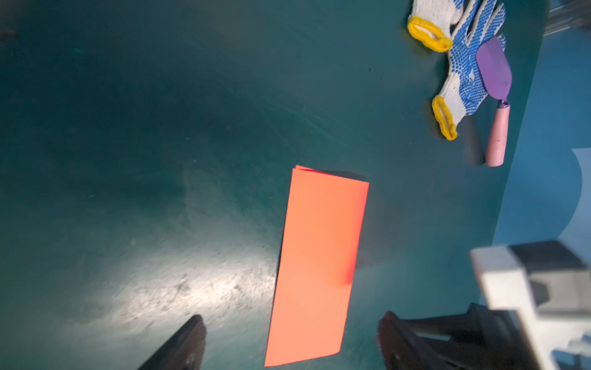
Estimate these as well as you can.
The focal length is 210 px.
Is the pixel column number of the purple trowel higher than that of the image's centre column? Answer: Yes.
To keep clear of the purple trowel, should the operator jog the gripper to the right or left, as seen in the camera image? Answer: Left.
